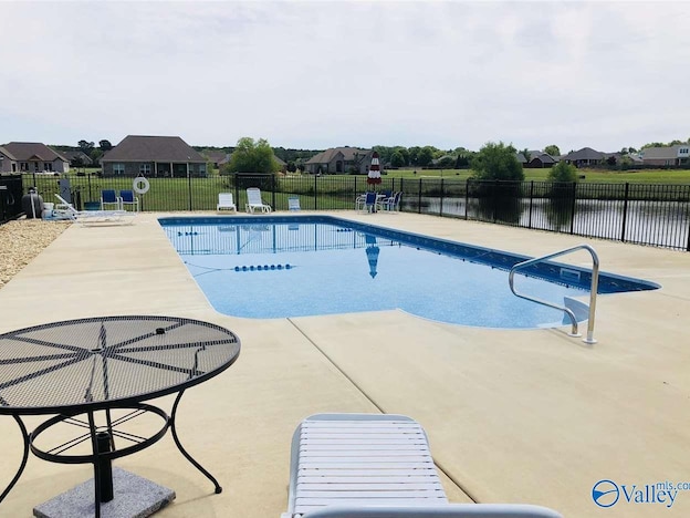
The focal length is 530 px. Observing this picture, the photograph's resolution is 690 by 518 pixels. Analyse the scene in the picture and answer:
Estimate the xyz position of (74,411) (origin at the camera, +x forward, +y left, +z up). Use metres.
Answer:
(1.73, 0.88, -0.50)

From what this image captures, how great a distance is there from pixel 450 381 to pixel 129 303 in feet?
12.3

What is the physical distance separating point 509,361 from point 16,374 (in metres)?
3.23

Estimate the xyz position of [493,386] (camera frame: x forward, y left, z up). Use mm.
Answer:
(3547, -996, -856)

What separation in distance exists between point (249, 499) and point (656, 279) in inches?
270

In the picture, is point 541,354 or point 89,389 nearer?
point 89,389

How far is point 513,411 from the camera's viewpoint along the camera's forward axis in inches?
126

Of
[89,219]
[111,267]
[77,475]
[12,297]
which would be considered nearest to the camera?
[77,475]

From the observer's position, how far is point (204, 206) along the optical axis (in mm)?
22438

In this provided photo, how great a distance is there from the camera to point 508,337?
467 cm

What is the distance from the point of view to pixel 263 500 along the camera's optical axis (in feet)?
7.45

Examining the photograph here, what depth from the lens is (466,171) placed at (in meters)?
79.2

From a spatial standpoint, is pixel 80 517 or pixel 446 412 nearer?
pixel 80 517

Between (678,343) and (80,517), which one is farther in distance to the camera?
(678,343)

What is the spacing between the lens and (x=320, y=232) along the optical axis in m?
14.8

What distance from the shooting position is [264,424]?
117 inches

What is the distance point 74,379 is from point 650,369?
12.4 feet

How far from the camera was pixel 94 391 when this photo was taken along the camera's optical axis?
6.15ft

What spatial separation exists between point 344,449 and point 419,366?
1.90 meters

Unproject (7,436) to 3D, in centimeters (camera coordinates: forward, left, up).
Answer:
(285, 182, -96)

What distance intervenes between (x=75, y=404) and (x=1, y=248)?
941 centimetres

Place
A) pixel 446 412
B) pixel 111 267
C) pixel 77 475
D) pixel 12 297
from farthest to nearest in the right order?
pixel 111 267
pixel 12 297
pixel 446 412
pixel 77 475

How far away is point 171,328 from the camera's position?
2.62 meters
